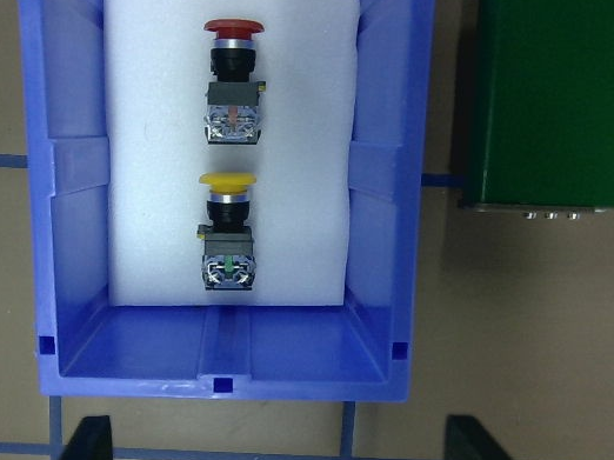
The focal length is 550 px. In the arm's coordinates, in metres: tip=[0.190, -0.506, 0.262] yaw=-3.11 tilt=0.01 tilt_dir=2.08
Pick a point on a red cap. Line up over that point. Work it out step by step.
Red cap: at (239, 28)
Going straight down, the gripper lands at: (258, 268)
Offset right in the image ≈ -0.010 m
Offset up in the image ≈ 0.158 m
Image right, in the arm's axes = (cos(yaw), sin(yaw)) = (cos(-3.11), sin(-3.11)) = (-1.000, -0.032)
Image up, in the arm's axes = (-sin(yaw), cos(yaw)) = (0.032, -1.000)
Move = offset right · image right + offset up · image up = -0.010 · (-1.000, -0.032) + 0.158 · (0.032, -1.000) = (0.015, -0.158) m
Goal = tip + move = (0.190, -0.506) + (0.015, -0.158) = (0.205, -0.664) m
Length of the move = √(0.015² + (-0.158)²) = 0.159 m
Lined up before the move (within 0.02 m)? 0.159 ≥ 0.02, so no
